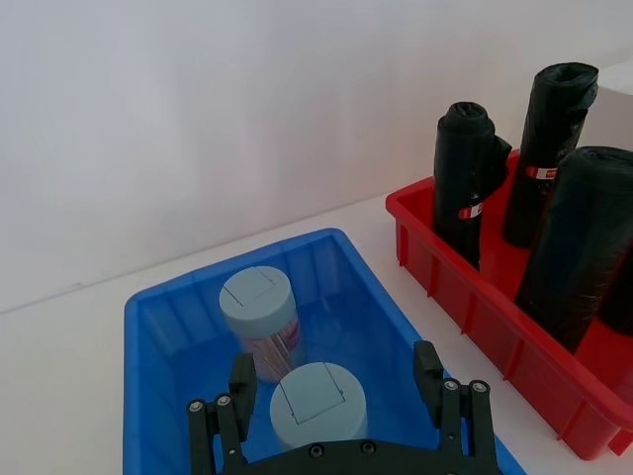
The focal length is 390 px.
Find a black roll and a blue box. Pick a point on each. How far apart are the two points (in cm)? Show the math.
Black roll: pixel (564, 88), depth ≈ 27.3 cm
Blue box: pixel (181, 346), depth ≈ 31.9 cm
Gap in the image plane ≈ 34.6 cm
Depth gap = 31.9 - 27.3 = 4.6 cm
Straight-line distance = sqrt(gap in the image plane^2 + depth gap^2) = sqrt(34.6^2 + 4.6^2) = 34.9 cm
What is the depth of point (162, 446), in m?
0.226
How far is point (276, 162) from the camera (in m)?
0.404
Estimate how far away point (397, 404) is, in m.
0.263
